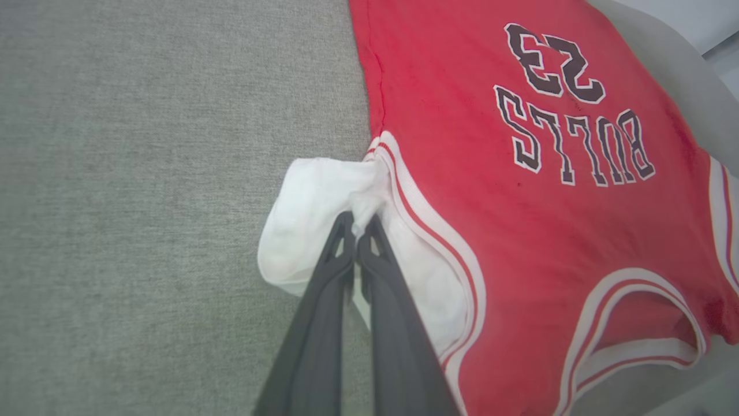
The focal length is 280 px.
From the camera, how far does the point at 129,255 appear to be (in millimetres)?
122

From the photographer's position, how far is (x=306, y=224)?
13.1 cm

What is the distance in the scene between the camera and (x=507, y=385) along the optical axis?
0.142 meters

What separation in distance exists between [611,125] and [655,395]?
0.208 meters

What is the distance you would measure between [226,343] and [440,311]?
3.99 inches

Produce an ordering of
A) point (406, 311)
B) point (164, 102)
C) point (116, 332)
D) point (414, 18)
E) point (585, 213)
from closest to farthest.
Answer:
point (406, 311), point (116, 332), point (164, 102), point (585, 213), point (414, 18)

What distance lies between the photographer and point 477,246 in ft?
0.538

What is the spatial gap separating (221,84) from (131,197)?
0.078 metres

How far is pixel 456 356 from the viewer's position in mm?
140

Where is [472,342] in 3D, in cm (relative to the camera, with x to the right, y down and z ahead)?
(5.4, 7.6, 14.5)

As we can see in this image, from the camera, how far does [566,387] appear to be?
15.1cm

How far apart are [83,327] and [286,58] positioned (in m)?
0.173

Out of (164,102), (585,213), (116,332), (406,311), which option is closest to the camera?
(406,311)

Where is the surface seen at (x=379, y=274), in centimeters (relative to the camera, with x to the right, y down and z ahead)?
(0.3, 2.1, 7.5)

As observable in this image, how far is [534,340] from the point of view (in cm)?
15.4

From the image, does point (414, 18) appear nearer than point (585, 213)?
No

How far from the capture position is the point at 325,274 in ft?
0.244

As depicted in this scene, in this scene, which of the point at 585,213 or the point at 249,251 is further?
the point at 585,213

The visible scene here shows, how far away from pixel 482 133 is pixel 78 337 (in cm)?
24.0

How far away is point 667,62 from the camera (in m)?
0.352

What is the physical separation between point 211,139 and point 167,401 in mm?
121

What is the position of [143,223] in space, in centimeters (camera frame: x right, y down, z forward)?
(-10.4, 1.2, 12.8)

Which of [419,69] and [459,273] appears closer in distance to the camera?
[459,273]
